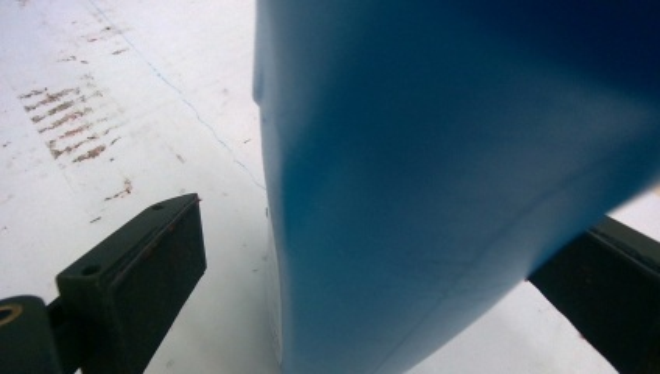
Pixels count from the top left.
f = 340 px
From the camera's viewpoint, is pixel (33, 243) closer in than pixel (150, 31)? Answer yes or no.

Yes

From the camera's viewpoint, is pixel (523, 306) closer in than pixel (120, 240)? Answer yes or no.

No

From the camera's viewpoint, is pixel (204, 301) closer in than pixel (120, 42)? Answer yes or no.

Yes

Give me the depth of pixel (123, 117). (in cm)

20.6 cm

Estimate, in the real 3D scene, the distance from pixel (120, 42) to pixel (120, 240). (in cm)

24.2 cm

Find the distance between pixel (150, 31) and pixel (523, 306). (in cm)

31.0 cm

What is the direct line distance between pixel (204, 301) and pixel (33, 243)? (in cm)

8.5 cm

